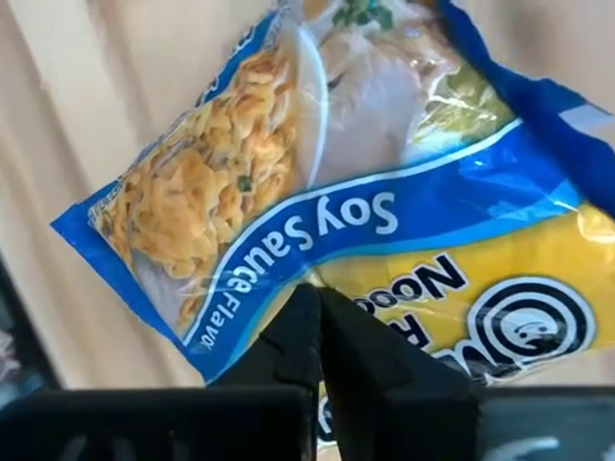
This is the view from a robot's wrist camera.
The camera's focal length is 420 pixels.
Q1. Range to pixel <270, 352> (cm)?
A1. 6.7

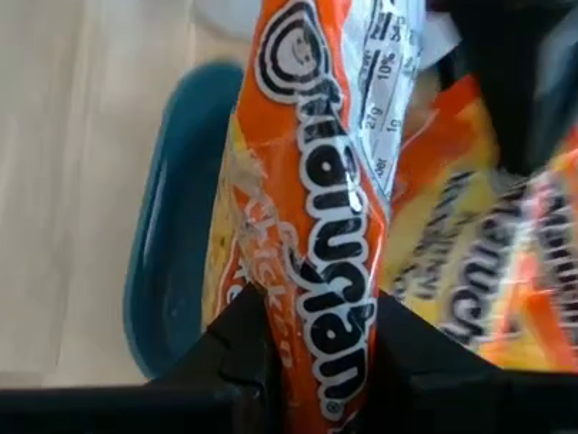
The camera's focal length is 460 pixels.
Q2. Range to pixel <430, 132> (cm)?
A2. 22.5

